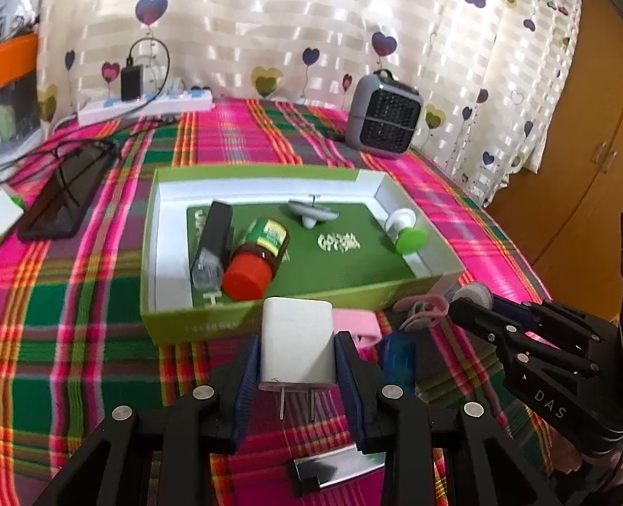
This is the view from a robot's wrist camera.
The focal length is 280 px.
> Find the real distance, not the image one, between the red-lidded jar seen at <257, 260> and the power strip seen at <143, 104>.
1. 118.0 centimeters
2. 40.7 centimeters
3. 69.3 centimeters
2. 40.7 centimeters
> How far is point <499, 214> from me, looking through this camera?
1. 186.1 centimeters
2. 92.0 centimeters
2. 92.0 centimeters
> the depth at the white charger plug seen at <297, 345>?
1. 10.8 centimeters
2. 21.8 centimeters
1. 10.8 centimeters
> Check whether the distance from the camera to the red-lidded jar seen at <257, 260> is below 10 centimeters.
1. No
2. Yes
1. No
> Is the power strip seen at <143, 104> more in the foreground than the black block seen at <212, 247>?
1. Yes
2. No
2. No
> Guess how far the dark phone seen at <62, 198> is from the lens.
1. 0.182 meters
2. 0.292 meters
1. 0.182 meters
